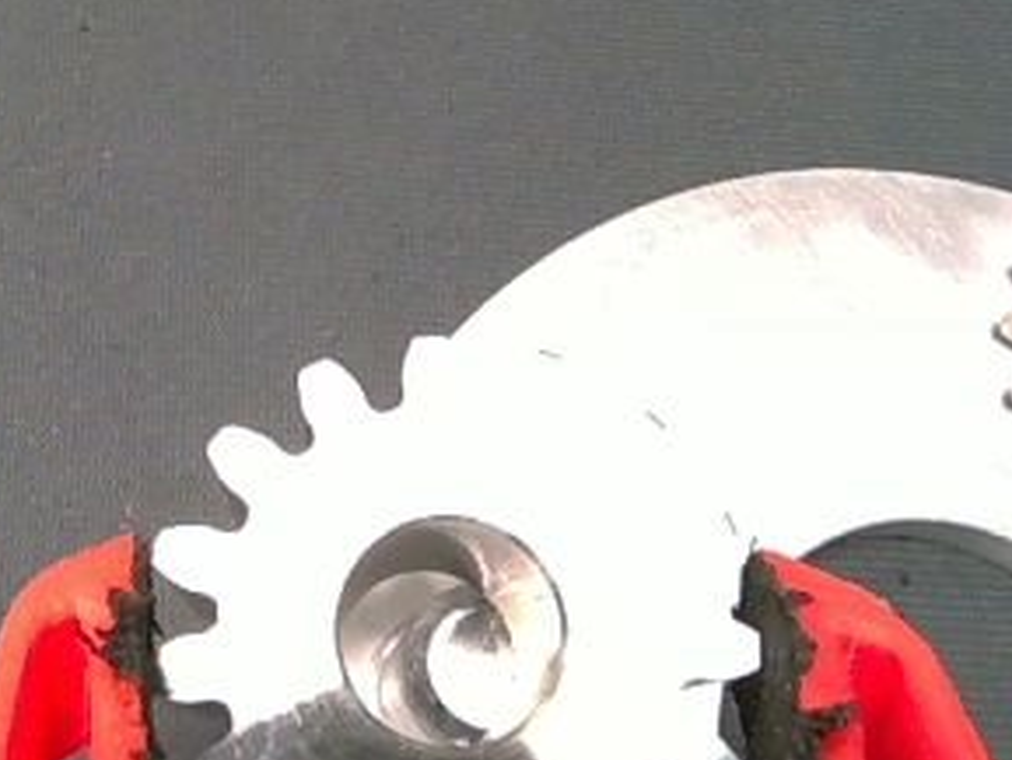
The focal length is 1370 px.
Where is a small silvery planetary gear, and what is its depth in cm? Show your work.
Position in the image: (477, 639)
Opposite edges: (162, 672), (745, 628)
Span in pixels = sqrt((745 - 162)^2 + (672 - 628)^2) = 585 px
Actual span: about 3.8 cm
Distance = focal length * actual span / span in pixels = 1370 * 3.8 / 585 = 8.9 cm
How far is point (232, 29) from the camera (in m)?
0.173
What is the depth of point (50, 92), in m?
0.168
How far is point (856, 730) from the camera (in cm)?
8.1
